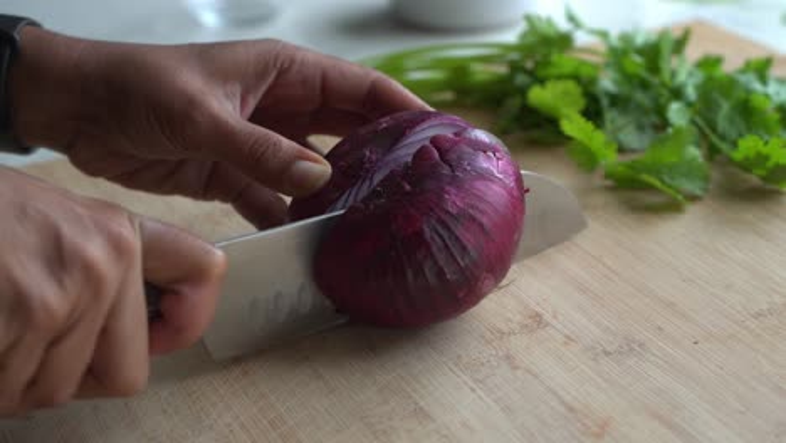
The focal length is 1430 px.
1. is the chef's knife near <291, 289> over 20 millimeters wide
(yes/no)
yes
